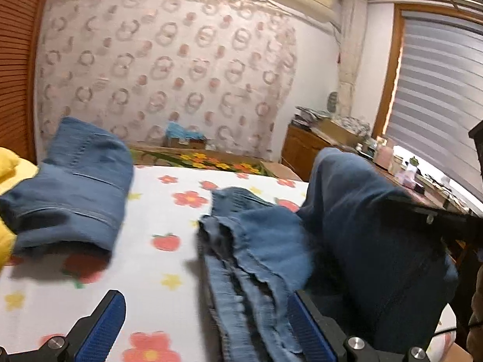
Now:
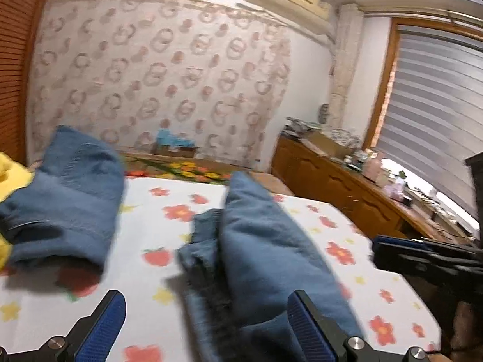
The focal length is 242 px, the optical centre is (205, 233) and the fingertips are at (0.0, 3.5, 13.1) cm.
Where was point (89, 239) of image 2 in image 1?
[96, 225]
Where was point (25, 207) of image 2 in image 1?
[29, 196]
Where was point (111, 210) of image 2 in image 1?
[119, 197]
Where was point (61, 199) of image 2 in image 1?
[67, 188]
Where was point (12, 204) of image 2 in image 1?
[17, 193]
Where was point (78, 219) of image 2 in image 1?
[85, 206]
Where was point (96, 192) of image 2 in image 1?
[104, 180]
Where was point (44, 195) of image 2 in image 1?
[49, 184]
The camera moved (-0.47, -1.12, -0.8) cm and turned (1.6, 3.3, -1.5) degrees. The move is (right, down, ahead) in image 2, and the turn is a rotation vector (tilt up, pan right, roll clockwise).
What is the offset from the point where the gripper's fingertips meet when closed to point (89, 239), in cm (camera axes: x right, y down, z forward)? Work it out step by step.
Match in image 1: (96, 225)
Lens distortion: too large to triangulate
Estimated depth ≈ 22.0 cm
Right of the camera ≈ -11.5 cm
Down from the camera ≈ 0.6 cm
From the fingertips = (right, down, depth) - fingertips = (-11.5, 0.6, 22.0) - (0.0, 3.5, 13.1) = (-11.5, -2.9, 8.9) cm
Is that point where the fingertips would close? no
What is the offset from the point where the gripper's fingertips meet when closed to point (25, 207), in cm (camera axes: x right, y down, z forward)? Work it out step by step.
Match in image 1: (29, 196)
Lens distortion: too large to triangulate
Estimated depth ≈ 19.8 cm
Right of the camera ≈ -18.7 cm
Down from the camera ≈ -2.7 cm
From the fingertips = (right, down, depth) - fingertips = (-18.7, -2.7, 19.8) - (0.0, 3.5, 13.1) = (-18.7, -6.2, 6.7) cm
Is that point where the fingertips would close? no
